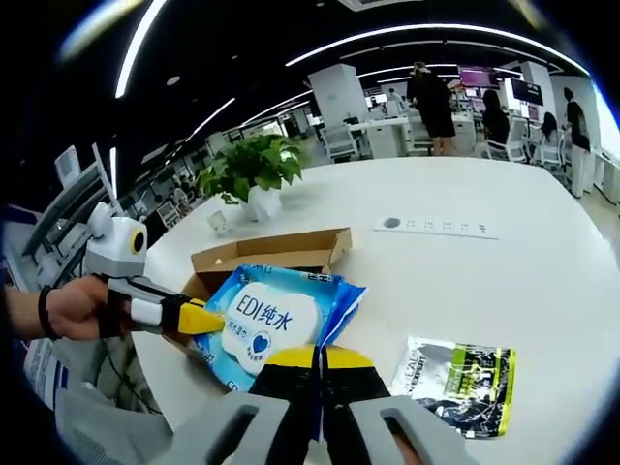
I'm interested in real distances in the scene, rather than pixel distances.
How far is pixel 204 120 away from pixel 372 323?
247.43 inches

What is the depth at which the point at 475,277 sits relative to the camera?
0.855ft

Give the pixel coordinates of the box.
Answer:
(271,254)

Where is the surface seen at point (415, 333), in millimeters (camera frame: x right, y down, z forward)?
(127, 112, 235)

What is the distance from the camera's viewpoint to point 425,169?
26.46 inches

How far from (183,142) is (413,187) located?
6.494m

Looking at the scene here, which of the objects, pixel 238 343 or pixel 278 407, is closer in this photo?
pixel 278 407

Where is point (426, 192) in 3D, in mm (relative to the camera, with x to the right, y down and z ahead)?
(312, -165, 523)

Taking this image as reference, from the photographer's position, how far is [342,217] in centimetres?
54.5

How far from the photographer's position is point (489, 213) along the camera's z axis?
360mm

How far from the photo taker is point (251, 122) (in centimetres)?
499.5

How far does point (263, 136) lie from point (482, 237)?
2.213 ft

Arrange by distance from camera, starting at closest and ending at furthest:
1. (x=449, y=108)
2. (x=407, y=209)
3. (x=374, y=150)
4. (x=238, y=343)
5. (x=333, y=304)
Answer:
(x=333, y=304) < (x=238, y=343) < (x=407, y=209) < (x=449, y=108) < (x=374, y=150)

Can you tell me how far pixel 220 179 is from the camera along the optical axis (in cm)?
57.9

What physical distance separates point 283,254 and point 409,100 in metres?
2.735

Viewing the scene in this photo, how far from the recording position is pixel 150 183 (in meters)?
4.145

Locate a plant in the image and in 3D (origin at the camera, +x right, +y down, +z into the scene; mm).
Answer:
[254, 170], at (-204, -248, 586)

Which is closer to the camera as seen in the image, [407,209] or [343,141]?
[407,209]

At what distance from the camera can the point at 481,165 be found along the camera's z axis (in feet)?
1.898
